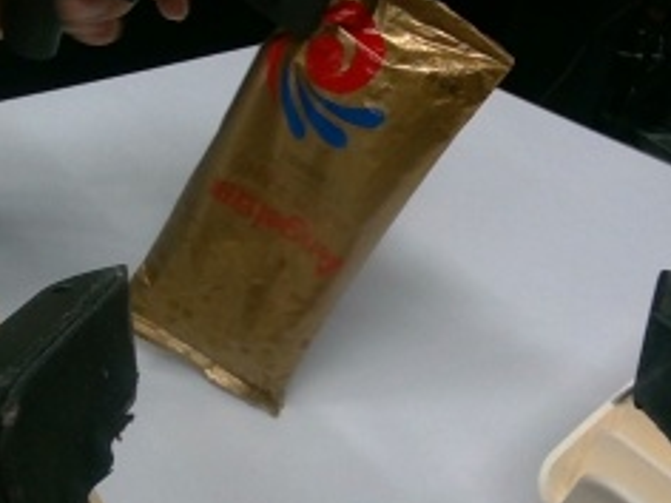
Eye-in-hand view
Of the pouch at (x=314, y=197) and the spot at (x=339, y=350), the more remote from the camera is the spot at (x=339, y=350).
Comparing the spot at (x=351, y=66) with the spot at (x=510, y=143), the nearer to the camera is the spot at (x=351, y=66).
The depth of the spot at (x=83, y=427) is 0.075 metres.
Checking the spot at (x=245, y=453) against the spot at (x=419, y=277), the farther from the camera turns out to be the spot at (x=419, y=277).
Measured from the camera, the spot at (x=396, y=35) is 0.235 metres away.
In the real scene, the pouch at (x=314, y=197) and the spot at (x=339, y=350) are separated by 0.108 metres, point to point.
